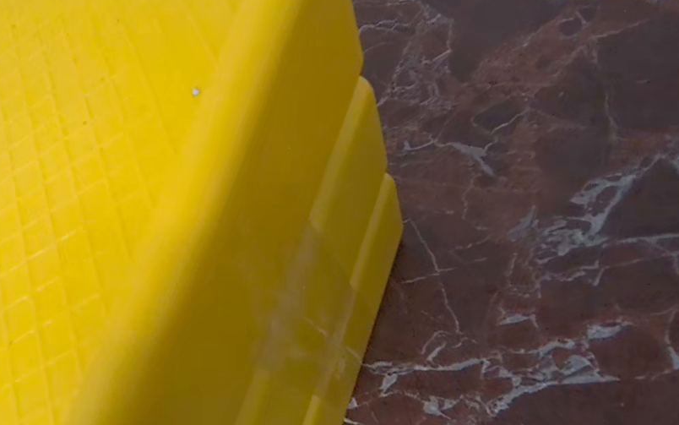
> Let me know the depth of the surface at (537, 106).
38.3 cm
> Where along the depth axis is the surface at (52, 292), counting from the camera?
13.5 cm
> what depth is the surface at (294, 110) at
16.5 cm
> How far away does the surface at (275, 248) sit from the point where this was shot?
17.4 cm
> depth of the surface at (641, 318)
33.1 cm
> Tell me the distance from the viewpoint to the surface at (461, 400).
32.7 cm
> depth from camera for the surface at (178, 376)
13.3 cm
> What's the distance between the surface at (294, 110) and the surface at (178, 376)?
7.6 cm
